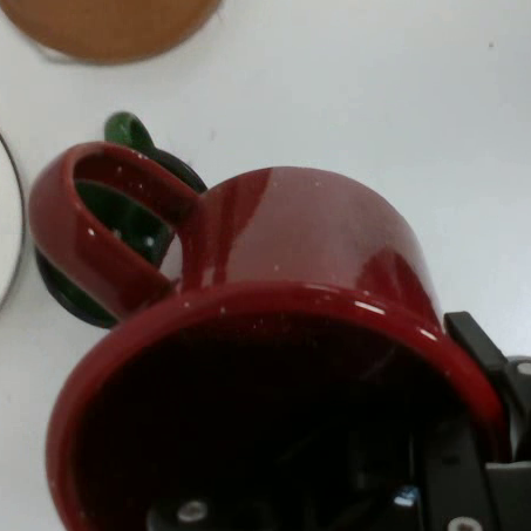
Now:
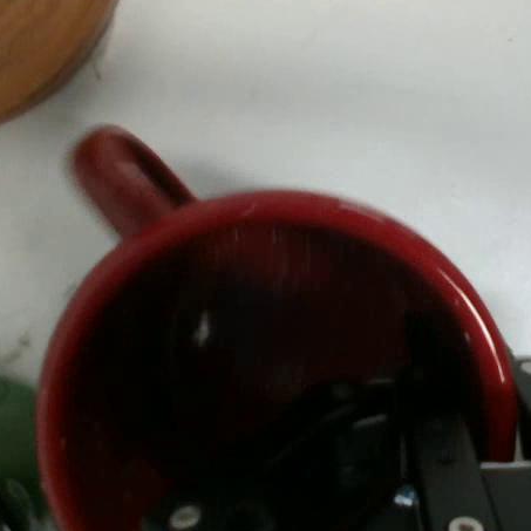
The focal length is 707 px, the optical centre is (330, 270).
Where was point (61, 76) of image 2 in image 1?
[200, 16]
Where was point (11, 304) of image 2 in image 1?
[180, 142]
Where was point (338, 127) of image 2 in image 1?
[349, 28]
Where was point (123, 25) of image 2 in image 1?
out of view
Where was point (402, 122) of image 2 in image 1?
[385, 21]
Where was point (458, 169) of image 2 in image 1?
[420, 44]
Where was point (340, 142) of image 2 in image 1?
[351, 36]
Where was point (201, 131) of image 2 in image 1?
[274, 39]
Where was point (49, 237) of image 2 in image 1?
[198, 104]
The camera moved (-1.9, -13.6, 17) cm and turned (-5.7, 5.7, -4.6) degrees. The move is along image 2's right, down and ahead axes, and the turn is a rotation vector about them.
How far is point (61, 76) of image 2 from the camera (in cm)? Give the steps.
Same point in image 1: (200, 16)
Lens distortion: small
Corrected for the turn = (200, 16) rotated by (5.7, -5.7, 4.6) degrees = (144, -87)
Parallax in y = -87 - 76 = -163 px
Pixels from centre = -87 - 270 = -357 px
Depth = (focal length × move down - pixels from centre × move ahead) / parallax = (707 × (-13.6) - (-357) × 17) / (-163) = (-9615.2 - (-6069)) / (-163) = -3546.2 / (-163) = 21.8 cm
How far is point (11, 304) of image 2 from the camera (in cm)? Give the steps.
Same point in image 1: (180, 142)
Lens distortion: small
Corrected for the turn = (180, 142) rotated by (5.7, -5.7, 4.6) degrees = (114, 48)
Parallax in y = 48 - 304 = -256 px
Pixels from centre = 48 - 270 = -222 px
Depth = (focal length × move down - pixels from centre × move ahead) / parallax = (707 × (-13.6) - (-222) × 17) / (-256) = (-9615.2 - (-3774)) / (-256) = -5841.2 / (-256) = 22.8 cm
